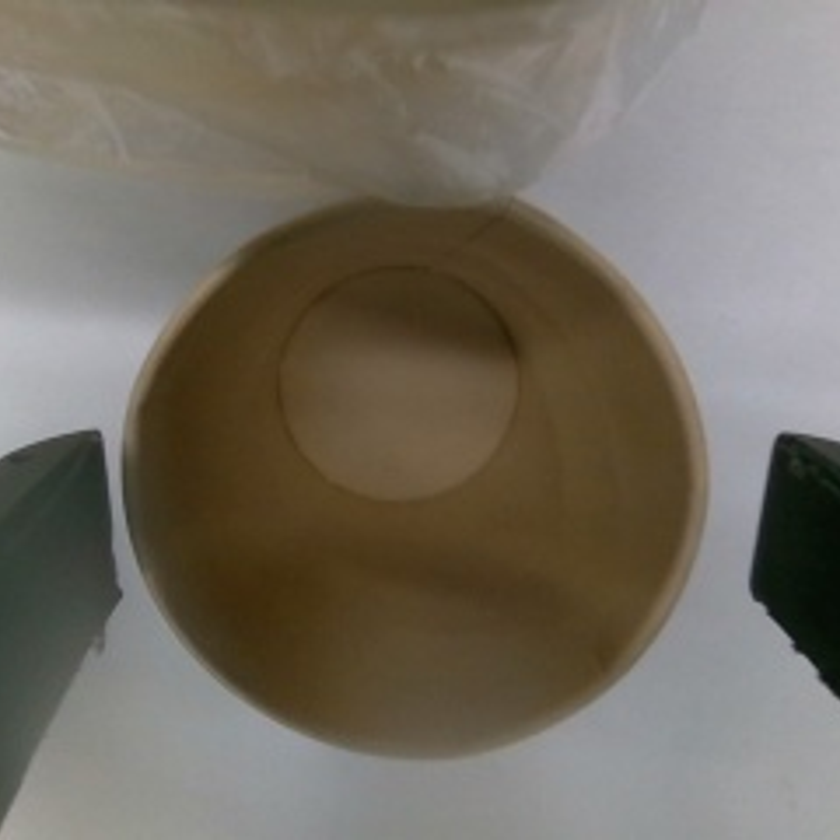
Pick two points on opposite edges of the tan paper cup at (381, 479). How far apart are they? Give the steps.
Physical size ≈ 6.8 cm
Edge pixels: (127, 479), (705, 479)
Apparent size = 705 − 127 = 578 px
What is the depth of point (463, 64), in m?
0.148
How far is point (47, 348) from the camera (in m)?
0.172
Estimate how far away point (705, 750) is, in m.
0.189
